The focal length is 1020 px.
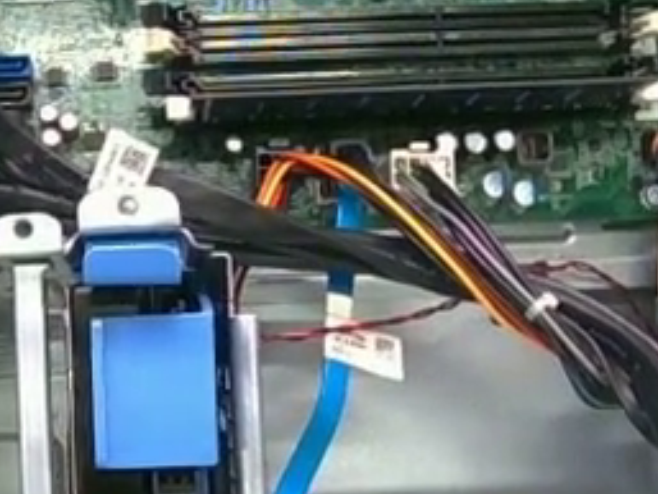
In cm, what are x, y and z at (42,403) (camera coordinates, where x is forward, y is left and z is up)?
(16.9, 4.9, -2.7)

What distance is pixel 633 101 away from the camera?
1.077ft

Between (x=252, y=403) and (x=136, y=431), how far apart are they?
0.079 ft

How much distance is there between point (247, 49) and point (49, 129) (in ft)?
0.212

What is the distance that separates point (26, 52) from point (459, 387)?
0.578 feet

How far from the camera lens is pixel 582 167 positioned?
0.340 m

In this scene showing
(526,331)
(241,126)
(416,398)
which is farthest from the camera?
(416,398)

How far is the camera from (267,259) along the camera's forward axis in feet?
0.858

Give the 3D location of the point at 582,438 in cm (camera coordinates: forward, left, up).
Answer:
(34.7, -8.3, -6.4)

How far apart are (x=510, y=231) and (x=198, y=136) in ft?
0.338

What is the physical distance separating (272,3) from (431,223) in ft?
0.331

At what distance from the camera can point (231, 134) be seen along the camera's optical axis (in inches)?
12.29

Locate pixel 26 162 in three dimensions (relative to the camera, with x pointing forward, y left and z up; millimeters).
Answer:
(252, 76, 22)

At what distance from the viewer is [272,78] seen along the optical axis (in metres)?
0.317

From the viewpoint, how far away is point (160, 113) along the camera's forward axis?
1.041 feet

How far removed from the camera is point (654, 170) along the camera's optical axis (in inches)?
13.45

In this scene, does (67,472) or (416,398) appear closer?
(67,472)

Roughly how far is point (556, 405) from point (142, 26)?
0.182 meters

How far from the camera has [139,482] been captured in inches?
6.77

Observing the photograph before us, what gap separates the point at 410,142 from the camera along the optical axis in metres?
0.324

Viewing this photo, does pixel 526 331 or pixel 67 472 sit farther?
pixel 526 331

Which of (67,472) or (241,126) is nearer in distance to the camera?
(67,472)

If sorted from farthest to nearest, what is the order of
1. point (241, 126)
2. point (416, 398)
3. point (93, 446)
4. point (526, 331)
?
point (416, 398)
point (241, 126)
point (526, 331)
point (93, 446)
